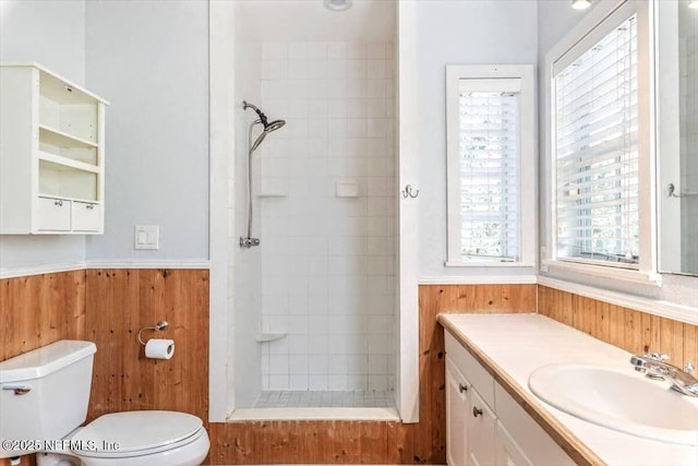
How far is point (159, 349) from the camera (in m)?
2.049
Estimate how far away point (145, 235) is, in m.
2.158
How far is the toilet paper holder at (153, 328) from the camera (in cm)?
214.1
